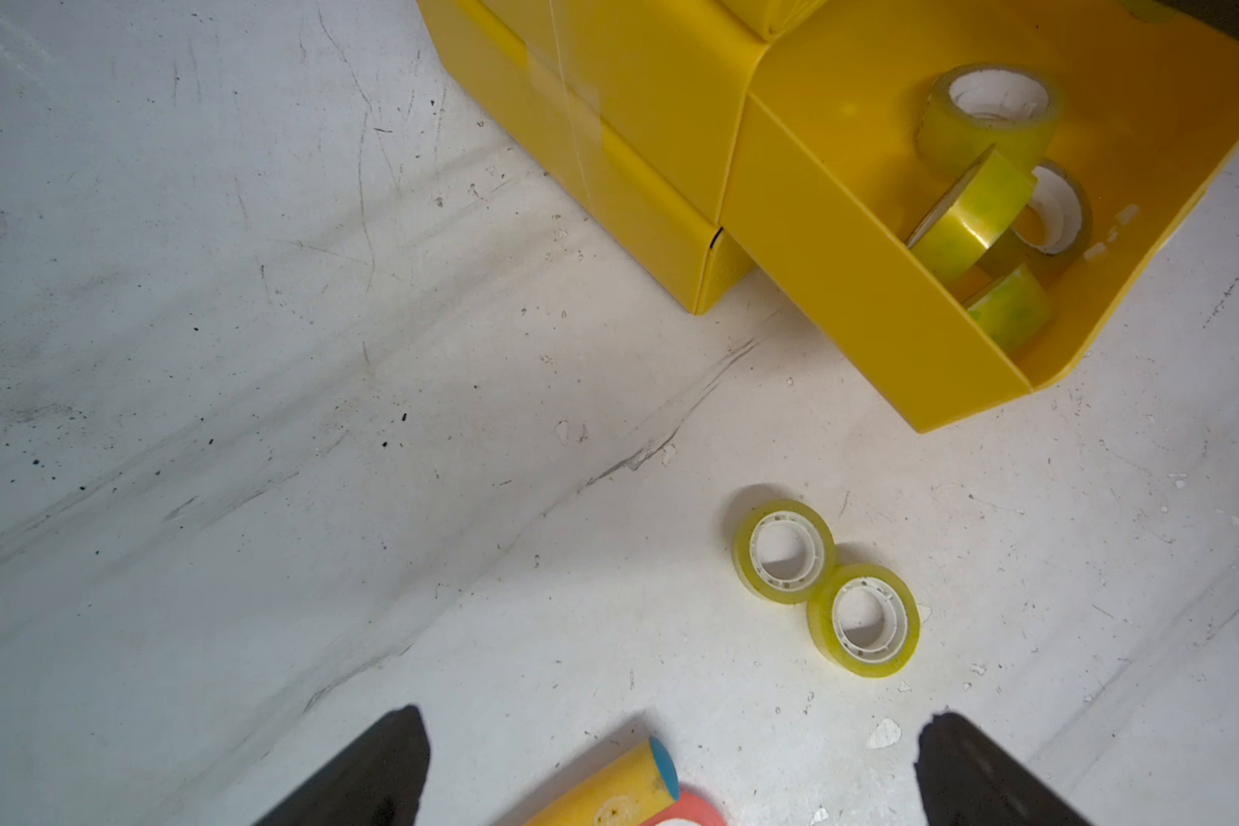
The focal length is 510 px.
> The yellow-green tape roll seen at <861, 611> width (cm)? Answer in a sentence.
The real-world width of the yellow-green tape roll seen at <861, 611> is close to 4.9 centimeters.
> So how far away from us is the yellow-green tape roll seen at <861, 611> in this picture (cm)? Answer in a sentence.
The yellow-green tape roll seen at <861, 611> lies at roughly 25.7 centimeters from the camera.
